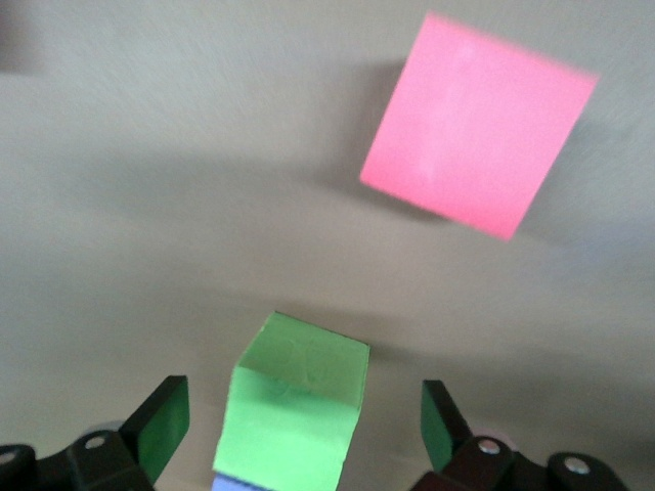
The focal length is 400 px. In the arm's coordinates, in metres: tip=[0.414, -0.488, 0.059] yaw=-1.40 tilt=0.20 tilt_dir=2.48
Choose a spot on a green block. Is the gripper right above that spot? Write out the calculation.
Green block: at (299, 377)
Spot straight below the gripper: (312, 380)
Offset right in the picture: about -0.006 m
Offset up in the picture: about 0.001 m
Picture right, in the arm's axes = (cos(yaw), sin(yaw)) = (cos(-1.40), sin(-1.40)) = (0.170, -0.985)
Picture up, in the arm's axes = (-sin(yaw), cos(yaw)) = (0.985, 0.170)
Move = offset right * picture right + offset up * picture up = -0.006 * (0.170, -0.985) + 0.001 * (0.985, 0.170) = (0.000, 0.006) m
New position = tip + move = (0.414, -0.488) + (0.000, 0.006) = (0.414, -0.482) m
Distance to move = sqrt(0.000^2 + 0.006^2) = 0.006 m
Lined up (within 0.02 m)? 0.006 < 0.02, so yes
